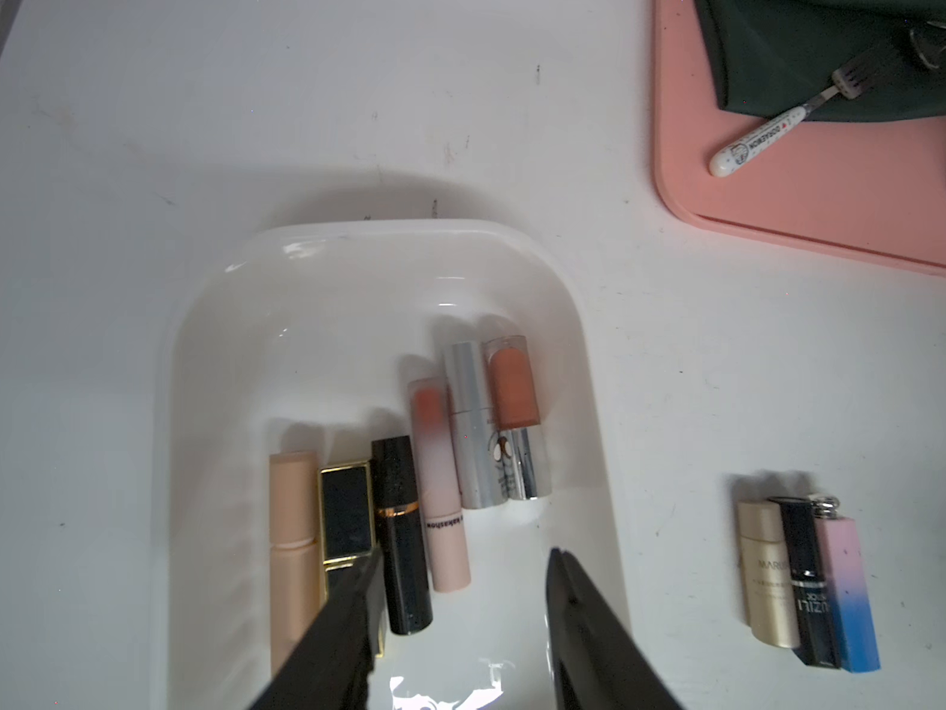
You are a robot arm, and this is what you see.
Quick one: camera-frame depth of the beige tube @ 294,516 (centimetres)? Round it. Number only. 18
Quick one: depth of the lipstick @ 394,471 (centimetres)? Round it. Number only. 19
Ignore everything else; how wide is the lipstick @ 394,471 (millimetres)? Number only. 20
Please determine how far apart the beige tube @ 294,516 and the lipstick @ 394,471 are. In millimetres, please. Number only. 46
